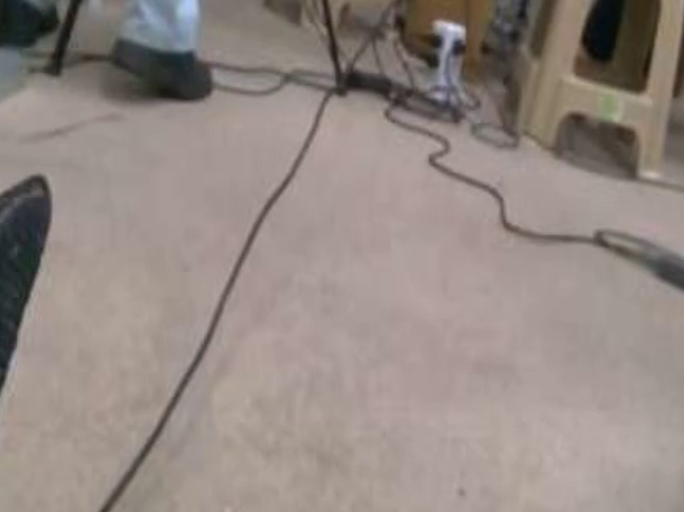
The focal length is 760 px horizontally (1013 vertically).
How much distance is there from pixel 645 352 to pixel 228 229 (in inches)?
24.61

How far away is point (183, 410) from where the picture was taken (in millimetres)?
765

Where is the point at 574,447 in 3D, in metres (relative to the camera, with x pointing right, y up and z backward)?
(0.265, -0.165, -0.892)

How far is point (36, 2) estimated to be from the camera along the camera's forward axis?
1448mm

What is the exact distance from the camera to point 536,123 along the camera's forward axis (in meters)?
1.817

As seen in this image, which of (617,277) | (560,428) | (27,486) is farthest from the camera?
(617,277)

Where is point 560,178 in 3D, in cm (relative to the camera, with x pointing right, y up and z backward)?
(46.9, 12.6, -165.0)

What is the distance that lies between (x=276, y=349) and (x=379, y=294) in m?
0.214

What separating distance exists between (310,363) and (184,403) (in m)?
0.168

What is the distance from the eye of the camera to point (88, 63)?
4.780ft

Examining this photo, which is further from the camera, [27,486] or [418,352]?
[418,352]

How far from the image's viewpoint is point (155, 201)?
3.601 feet

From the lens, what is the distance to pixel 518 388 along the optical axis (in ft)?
3.156

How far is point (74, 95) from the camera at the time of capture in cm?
131.7

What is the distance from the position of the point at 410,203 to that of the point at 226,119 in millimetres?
371

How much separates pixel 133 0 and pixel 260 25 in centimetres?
66.3

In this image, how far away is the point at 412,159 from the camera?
151.8cm

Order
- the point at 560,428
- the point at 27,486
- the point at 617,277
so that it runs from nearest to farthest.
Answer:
the point at 27,486 < the point at 560,428 < the point at 617,277

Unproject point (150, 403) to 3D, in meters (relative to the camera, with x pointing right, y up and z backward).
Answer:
(-0.192, -0.111, -0.761)

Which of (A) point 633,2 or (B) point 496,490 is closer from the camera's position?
(B) point 496,490

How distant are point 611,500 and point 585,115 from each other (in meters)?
1.080

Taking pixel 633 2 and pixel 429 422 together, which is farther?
pixel 633 2

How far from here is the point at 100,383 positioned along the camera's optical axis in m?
0.762
